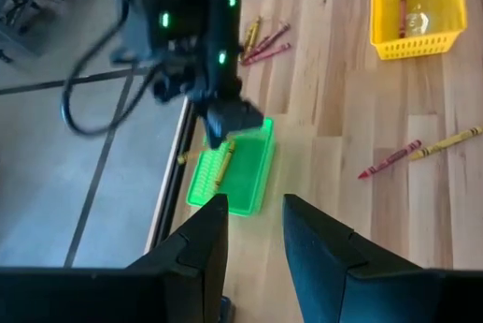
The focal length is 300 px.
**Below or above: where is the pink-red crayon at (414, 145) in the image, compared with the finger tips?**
In the image, the pink-red crayon at (414, 145) is above the finger tips.

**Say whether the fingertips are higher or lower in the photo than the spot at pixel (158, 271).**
In the photo, the fingertips appear higher than the spot at pixel (158, 271).

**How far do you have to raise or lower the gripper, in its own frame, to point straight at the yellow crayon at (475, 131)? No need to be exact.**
The gripper's vertical error to the yellow crayon at (475, 131), expressed in its own frame, is 4 cm down.

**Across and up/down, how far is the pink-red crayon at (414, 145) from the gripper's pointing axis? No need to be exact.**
Shift 24 cm to the right and 7 cm down.

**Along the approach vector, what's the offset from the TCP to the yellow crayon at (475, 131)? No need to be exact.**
The yellow crayon at (475, 131) is 27 cm ahead.

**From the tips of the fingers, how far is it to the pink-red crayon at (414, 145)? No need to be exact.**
Roughly 38 cm.

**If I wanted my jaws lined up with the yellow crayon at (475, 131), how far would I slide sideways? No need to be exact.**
That's 30 cm to the right.

